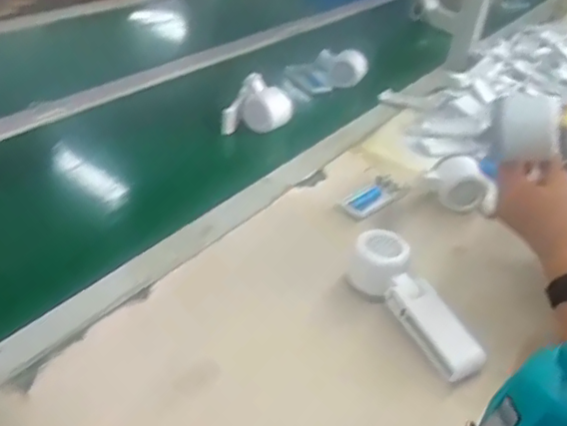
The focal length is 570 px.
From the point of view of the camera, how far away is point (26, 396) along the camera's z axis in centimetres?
42.9

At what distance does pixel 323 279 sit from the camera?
1.873ft

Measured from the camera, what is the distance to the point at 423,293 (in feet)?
1.730

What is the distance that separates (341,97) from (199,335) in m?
0.639

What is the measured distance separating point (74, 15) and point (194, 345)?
1.139 m

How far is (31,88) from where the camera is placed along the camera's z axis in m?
1.426

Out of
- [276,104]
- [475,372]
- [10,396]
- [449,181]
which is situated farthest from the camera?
[276,104]

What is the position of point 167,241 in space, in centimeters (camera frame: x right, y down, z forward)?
(-12.4, 3.1, 60.5)

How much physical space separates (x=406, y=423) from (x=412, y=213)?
0.274 m

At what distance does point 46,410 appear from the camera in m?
0.424

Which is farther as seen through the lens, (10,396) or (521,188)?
(521,188)

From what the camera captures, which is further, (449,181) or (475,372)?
(449,181)

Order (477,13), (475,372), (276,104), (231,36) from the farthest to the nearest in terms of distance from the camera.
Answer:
(231,36)
(477,13)
(276,104)
(475,372)

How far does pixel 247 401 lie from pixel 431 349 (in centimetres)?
16.9

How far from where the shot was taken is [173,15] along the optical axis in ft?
4.668

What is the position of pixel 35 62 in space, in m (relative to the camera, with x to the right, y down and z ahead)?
(-0.613, -0.372, 1.409)

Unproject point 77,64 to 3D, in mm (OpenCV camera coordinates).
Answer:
(-527, -380, 1458)

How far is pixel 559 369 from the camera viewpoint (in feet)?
0.566

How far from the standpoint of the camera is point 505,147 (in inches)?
20.25

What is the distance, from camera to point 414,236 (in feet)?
2.162

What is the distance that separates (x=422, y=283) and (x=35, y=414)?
34.6cm

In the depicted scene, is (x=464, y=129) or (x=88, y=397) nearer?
(x=88, y=397)

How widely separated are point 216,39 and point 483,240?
998 millimetres
